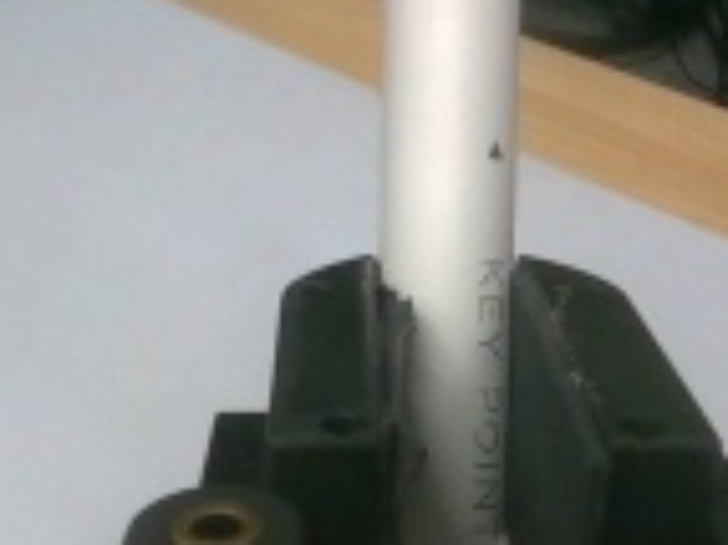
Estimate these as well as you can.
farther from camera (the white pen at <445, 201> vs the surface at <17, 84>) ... the surface at <17, 84>
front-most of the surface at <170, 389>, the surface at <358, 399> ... the surface at <358, 399>
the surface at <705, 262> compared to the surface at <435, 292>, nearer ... the surface at <435, 292>
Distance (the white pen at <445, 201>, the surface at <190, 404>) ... 9.1 inches
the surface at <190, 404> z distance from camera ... 12.1 inches
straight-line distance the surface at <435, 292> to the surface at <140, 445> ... 8.8 inches
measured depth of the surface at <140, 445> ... 11.7 inches
